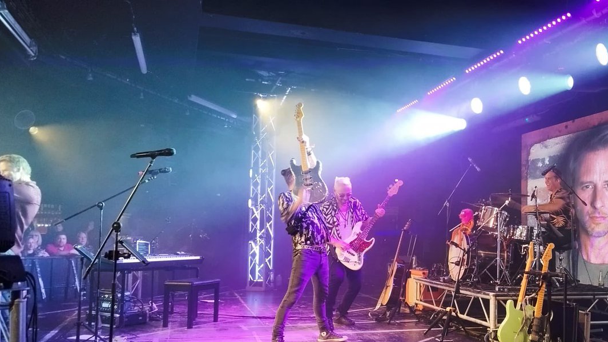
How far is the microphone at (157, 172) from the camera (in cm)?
430.9
